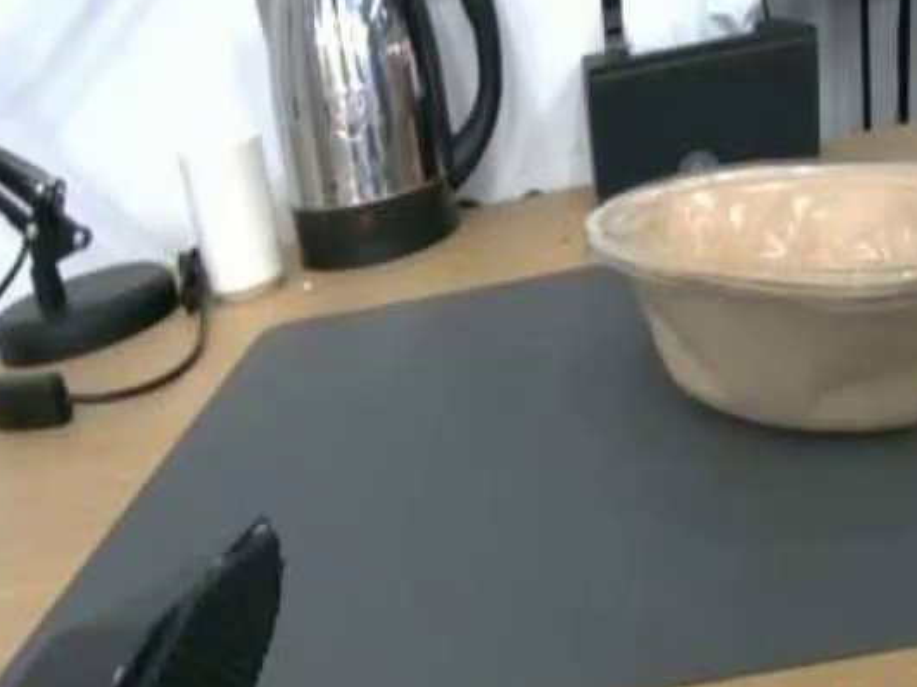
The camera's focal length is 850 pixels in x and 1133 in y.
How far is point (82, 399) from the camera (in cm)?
50.9
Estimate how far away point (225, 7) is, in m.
0.762
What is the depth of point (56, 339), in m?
0.616
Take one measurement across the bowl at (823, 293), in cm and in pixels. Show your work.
Real span ≈ 11.8 cm
Edge pixels: (823, 164), (823, 432)
Apparent span = 432 - 164 = 268 px
